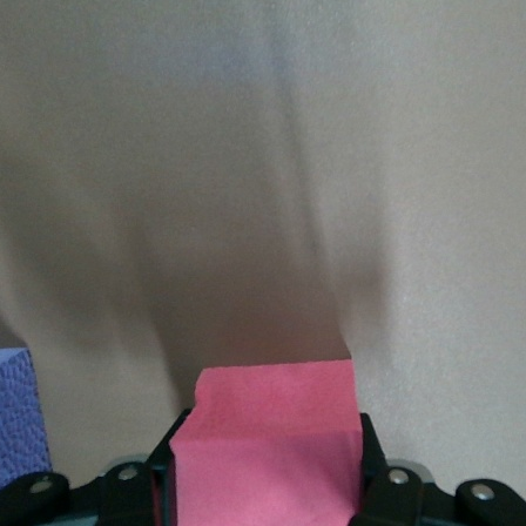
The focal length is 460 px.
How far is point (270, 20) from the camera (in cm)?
15.1
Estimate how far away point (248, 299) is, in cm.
17.3
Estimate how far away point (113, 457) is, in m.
0.187
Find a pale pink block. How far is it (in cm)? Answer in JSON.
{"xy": [268, 447], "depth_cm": 13.0}
